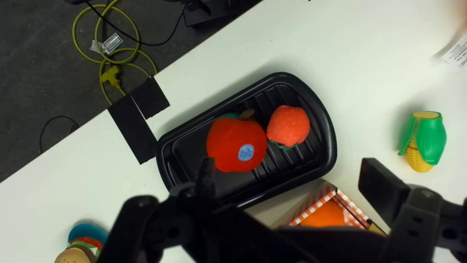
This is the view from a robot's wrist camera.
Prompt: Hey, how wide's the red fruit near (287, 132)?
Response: 5.1 cm

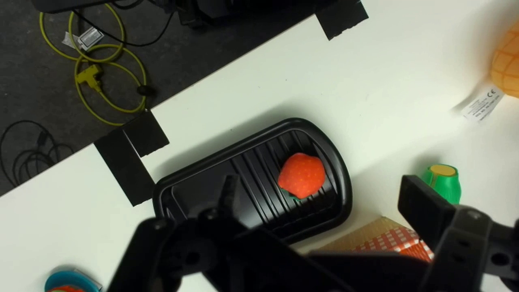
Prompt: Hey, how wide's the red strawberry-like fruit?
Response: 5.1 cm

